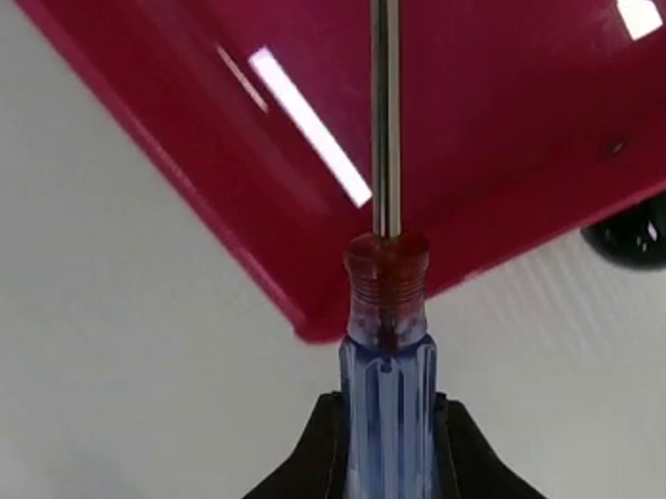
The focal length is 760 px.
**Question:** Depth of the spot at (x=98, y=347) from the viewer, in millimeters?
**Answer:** Around 268 mm.

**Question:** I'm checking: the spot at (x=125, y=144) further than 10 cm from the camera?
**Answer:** Yes

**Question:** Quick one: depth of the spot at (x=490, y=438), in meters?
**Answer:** The depth is 0.241 m.

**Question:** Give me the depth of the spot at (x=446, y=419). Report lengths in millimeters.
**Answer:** 120 mm from the camera.

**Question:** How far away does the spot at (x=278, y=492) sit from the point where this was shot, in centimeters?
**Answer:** About 9.2 cm.

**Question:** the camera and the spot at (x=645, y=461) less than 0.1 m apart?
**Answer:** No

